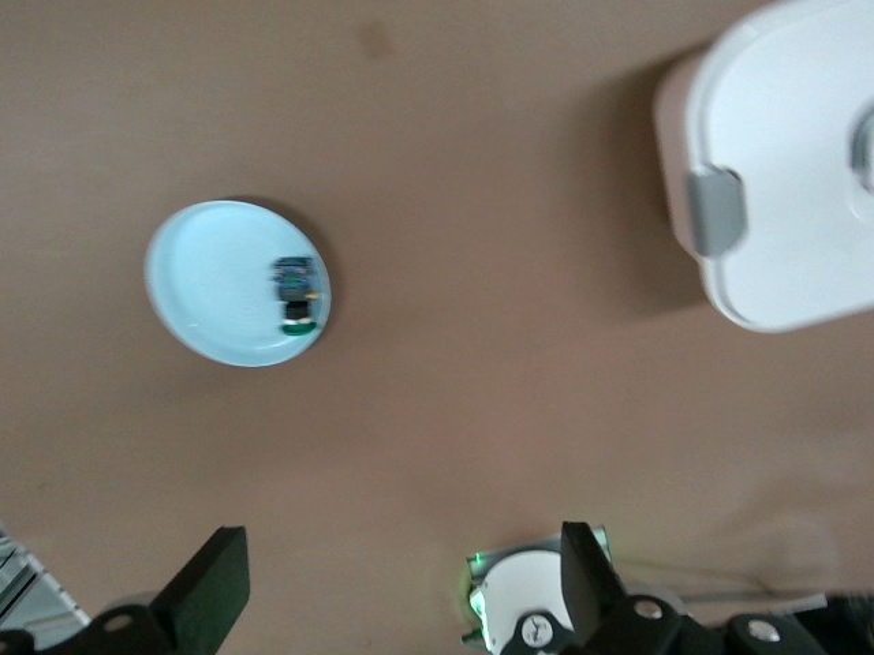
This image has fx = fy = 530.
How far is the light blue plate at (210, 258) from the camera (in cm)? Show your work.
Real size ≈ 18.9 cm
Opposite edges: (150, 244), (323, 321)
Apparent size = √((323 - 150)² + (321 - 244)²) = 189 px
Depth = focal length × real size / apparent size = 530 × 18.9 / 189 = 53.0 cm
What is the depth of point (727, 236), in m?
0.393
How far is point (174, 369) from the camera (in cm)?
61.3
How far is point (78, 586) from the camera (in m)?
0.762
